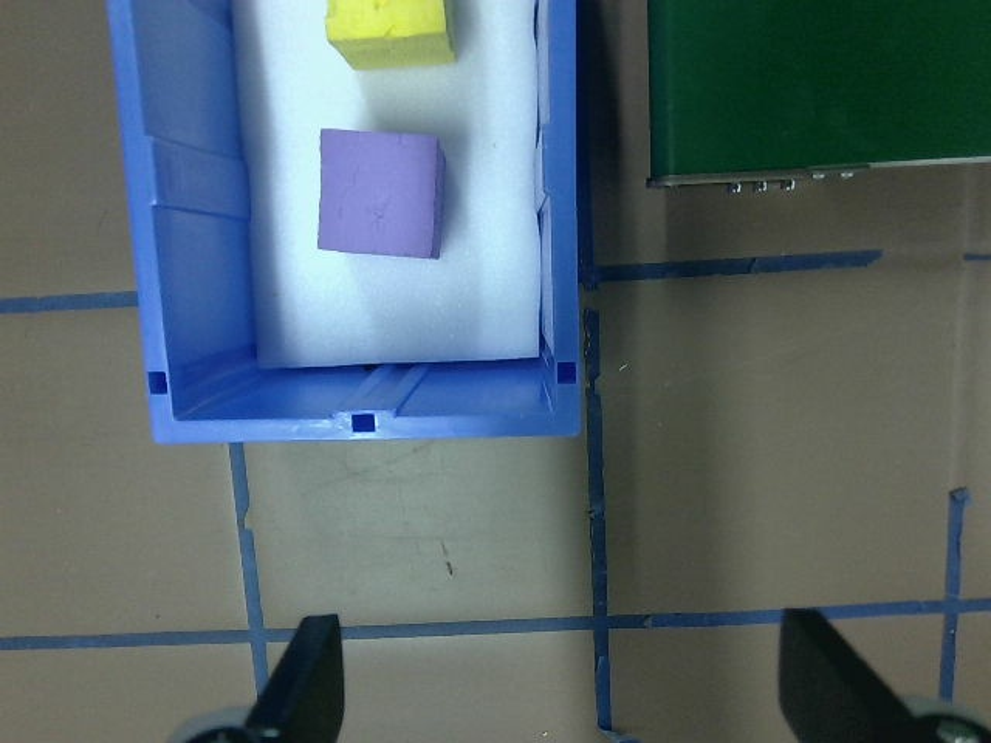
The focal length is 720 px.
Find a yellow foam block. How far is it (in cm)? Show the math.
Location: (377, 34)
Edges: (327, 34), (449, 34)
Size in the image = 449 − 327 = 122 px
True size ≈ 6.2 cm
Depth = focal length × true size ÷ size in the image = 720 × 6.2 ÷ 122 = 36.6 cm
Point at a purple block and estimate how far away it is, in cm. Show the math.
Location: (380, 177)
Edges: (323, 191), (442, 197)
Size in the image = √((442 − 323)² + (197 − 191)²) = 119 px
True size ≈ 6.1 cm
Depth = focal length × true size ÷ size in the image = 720 × 6.1 ÷ 119 = 36.9 cm
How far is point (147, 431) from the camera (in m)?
0.49
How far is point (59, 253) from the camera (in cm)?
47.0
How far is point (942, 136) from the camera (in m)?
0.37
